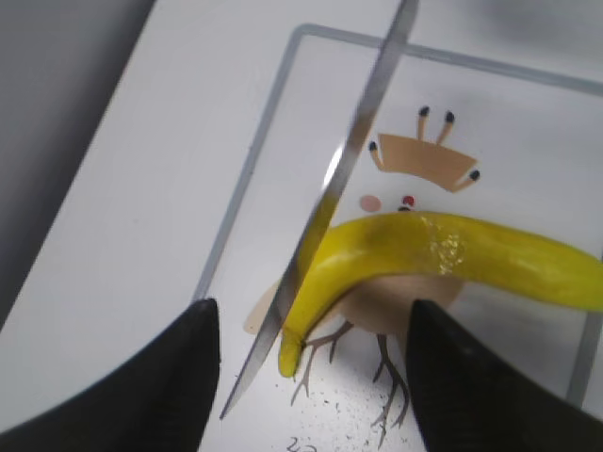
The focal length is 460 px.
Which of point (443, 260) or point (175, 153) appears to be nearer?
point (443, 260)

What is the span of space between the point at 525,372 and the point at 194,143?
0.813 feet

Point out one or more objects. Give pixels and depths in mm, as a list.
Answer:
- blade (349, 169): 292 mm

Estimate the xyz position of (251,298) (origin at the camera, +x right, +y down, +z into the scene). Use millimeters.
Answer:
(-33, 54, 287)

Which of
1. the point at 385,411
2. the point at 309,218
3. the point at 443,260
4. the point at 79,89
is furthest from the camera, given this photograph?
the point at 79,89

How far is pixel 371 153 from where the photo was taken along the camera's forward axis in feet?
0.952

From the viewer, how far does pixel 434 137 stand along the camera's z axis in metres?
0.285

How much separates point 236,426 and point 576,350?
19.2 cm

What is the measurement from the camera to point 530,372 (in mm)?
249

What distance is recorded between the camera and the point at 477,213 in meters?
0.271

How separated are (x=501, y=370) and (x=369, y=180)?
209 mm

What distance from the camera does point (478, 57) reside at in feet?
0.947

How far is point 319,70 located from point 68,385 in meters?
0.266

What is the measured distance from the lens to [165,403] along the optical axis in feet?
0.271

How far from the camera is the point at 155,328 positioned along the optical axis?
0.989 feet

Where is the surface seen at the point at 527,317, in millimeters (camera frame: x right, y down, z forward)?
(121, 57, 254)

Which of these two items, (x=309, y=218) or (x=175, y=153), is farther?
(x=175, y=153)

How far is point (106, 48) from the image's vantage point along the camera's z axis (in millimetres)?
365
